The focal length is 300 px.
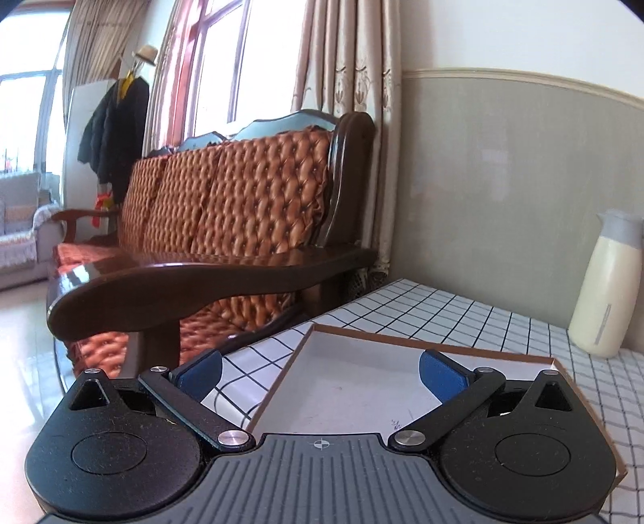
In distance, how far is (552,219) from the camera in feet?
1.66

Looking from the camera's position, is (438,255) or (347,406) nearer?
(347,406)

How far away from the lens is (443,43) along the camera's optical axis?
57.4 centimetres

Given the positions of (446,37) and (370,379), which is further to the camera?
(446,37)

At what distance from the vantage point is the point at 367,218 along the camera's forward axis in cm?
74.0

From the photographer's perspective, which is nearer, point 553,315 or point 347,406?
point 347,406

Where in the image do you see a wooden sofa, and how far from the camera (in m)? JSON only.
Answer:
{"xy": [226, 209], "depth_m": 0.839}

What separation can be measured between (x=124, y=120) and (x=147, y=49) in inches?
23.41

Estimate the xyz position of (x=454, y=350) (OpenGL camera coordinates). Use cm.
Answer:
(15.8, -8.7, -32.6)

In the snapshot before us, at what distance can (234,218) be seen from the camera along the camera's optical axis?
80.9 centimetres

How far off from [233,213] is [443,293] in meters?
0.59

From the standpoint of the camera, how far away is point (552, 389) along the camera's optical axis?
0.231ft

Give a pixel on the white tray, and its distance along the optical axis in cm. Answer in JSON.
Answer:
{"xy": [342, 399], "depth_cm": 29.3}

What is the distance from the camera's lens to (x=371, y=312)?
0.52 meters

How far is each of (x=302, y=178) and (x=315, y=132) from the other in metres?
0.13

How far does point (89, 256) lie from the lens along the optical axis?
109.8cm

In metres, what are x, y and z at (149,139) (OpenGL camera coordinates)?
(-1.085, 0.868, -1.519)

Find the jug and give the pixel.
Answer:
(608, 290)

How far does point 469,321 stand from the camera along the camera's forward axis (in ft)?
1.67

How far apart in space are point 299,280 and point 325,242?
0.16 metres
